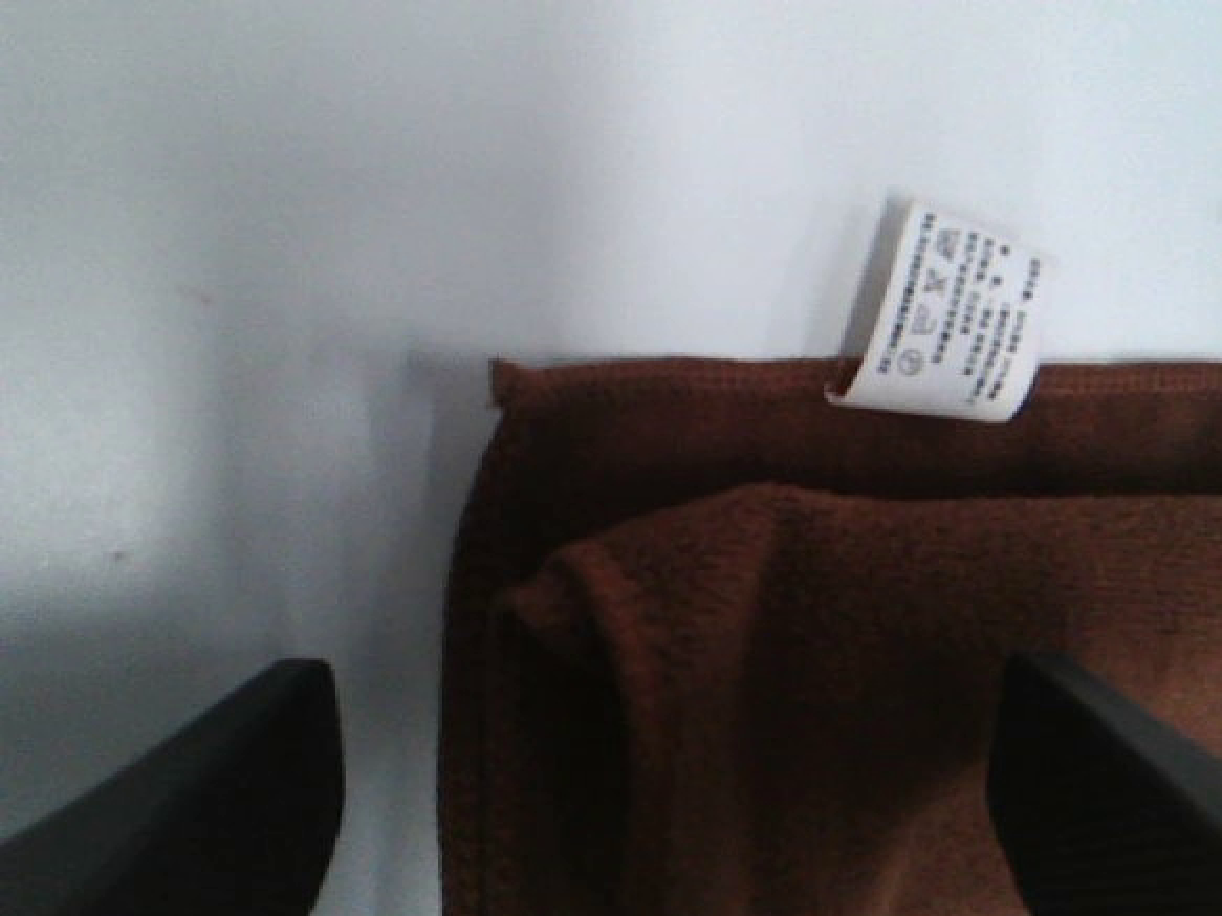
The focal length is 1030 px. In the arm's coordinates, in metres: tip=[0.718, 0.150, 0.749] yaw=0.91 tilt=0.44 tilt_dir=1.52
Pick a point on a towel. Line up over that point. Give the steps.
Towel: at (881, 694)
Spot straight below the gripper: (666, 729)
Gap right in the picture ≈ 0.027 m
Gap up in the picture ≈ 0.003 m
Picture right, in the arm's axes = (cos(yaw), sin(yaw)) = (cos(0.91), sin(0.91)) = (0.614, 0.790)
Picture up, in the arm's axes = (-sin(yaw), cos(yaw)) = (-0.790, 0.614)
Move = gap right × picture right + gap up × picture up = 0.027 × (0.614, 0.790) + 0.003 × (-0.790, 0.614) = (0.014, 0.023) m
New position = tip + move = (0.718, 0.150) + (0.014, 0.023) = (0.732, 0.173) m
Distance to move = √(0.014² + 0.023²) = 0.027 m
Lined up before the move (within 0.02 m)? 0.027 ≥ 0.02, so no
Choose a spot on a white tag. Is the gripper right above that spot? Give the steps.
White tag: at (944, 315)
Spot straight below the gripper: (666, 729)
Gap right in the picture ≈ 0.058 m
Gap up in the picture ≈ 0.050 m
Picture right, in the arm's axes = (cos(yaw), sin(yaw)) = (cos(0.91), sin(0.91)) = (0.614, 0.790)
Picture up, in the arm's axes = (-sin(yaw), cos(yaw)) = (-0.790, 0.614)
Move = gap right × picture right + gap up × picture up = 0.058 × (0.614, 0.790) + 0.050 × (-0.790, 0.614) = (-0.004, 0.077) m
New position = tip + move = (0.718, 0.150) + (-0.004, 0.077) = (0.714, 0.227) m
Distance to move = √((-0.004)² + 0.077²) = 0.077 m
Lined up (within 0.02 m)? 0.077 ≥ 0.02, so no
